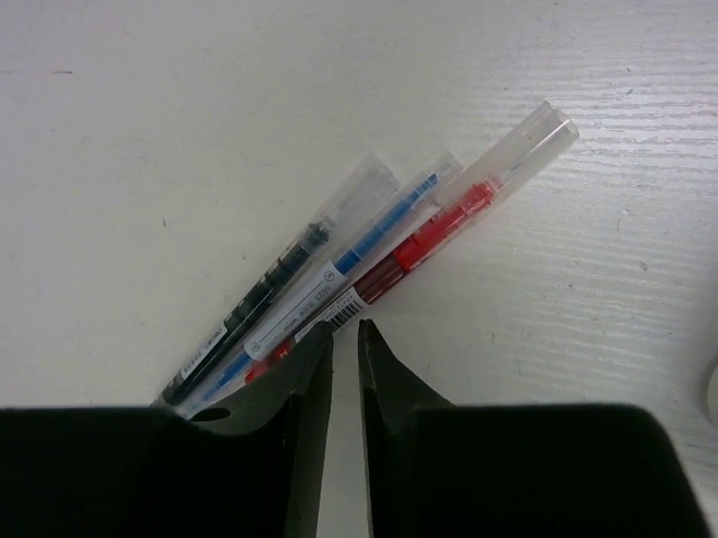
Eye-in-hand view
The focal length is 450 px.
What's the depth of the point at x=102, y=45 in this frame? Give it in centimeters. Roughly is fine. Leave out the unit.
18
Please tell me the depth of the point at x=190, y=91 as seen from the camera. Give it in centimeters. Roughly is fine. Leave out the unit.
17
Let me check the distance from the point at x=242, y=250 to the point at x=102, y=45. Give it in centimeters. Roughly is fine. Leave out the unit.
11
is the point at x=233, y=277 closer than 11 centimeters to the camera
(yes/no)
no
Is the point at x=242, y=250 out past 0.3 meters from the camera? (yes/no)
no
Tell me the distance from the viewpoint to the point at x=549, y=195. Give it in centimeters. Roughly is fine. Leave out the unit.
14
